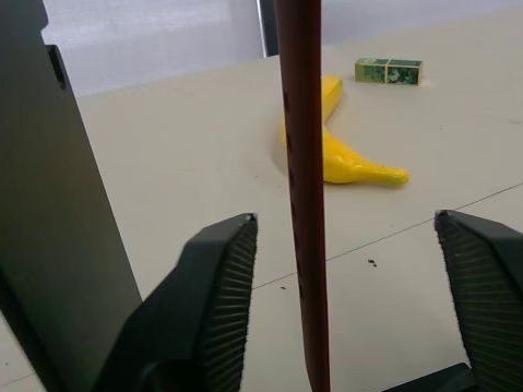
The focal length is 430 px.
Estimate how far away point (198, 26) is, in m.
0.677
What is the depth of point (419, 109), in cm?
40.7
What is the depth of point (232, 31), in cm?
70.1
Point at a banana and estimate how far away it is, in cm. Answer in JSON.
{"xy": [344, 165], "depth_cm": 29.1}
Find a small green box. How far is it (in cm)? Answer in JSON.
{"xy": [371, 70], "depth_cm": 47.2}
